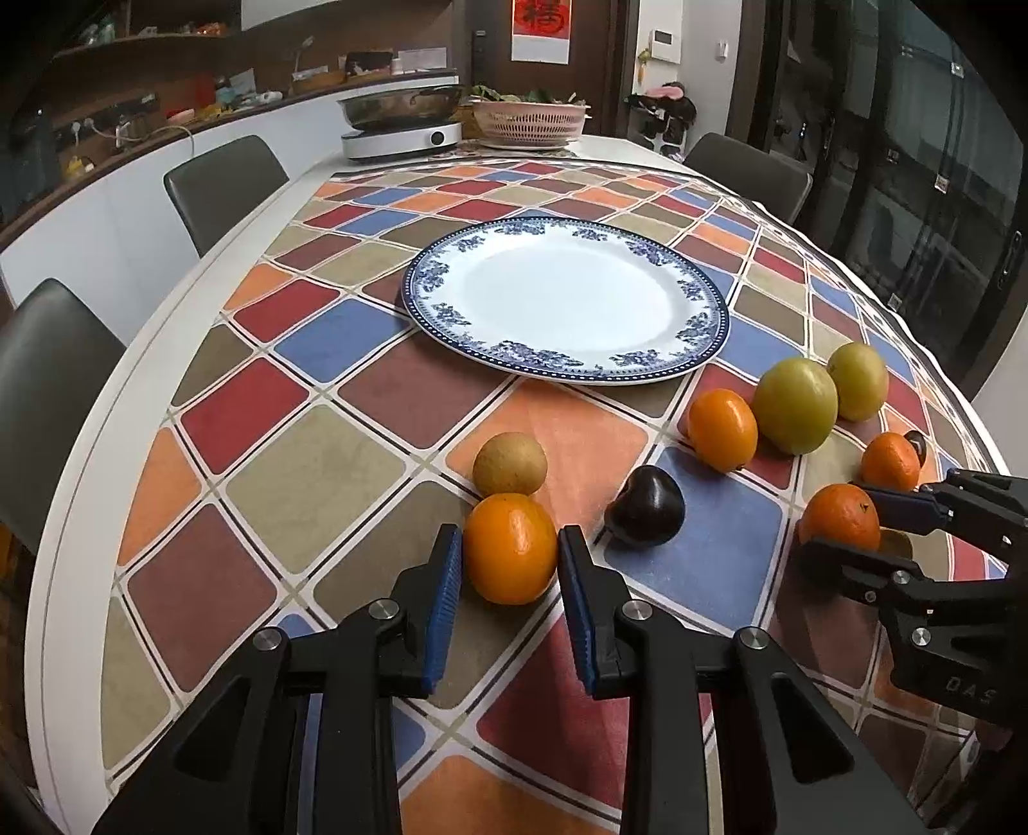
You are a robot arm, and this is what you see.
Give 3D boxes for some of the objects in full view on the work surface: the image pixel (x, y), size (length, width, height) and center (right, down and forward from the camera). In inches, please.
- dark purple fruit: [649, 509], [1.0, 1.0, 1.0], [1.8, 1.4, 5.2] in

